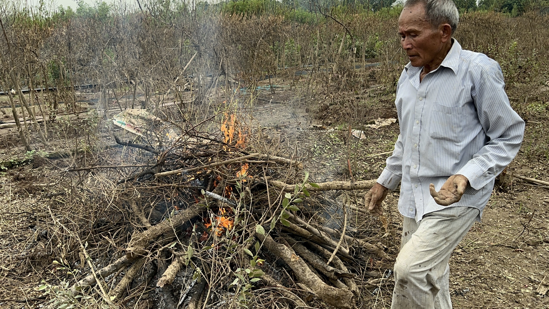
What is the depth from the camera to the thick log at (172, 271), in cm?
256.1
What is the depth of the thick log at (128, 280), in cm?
273.4
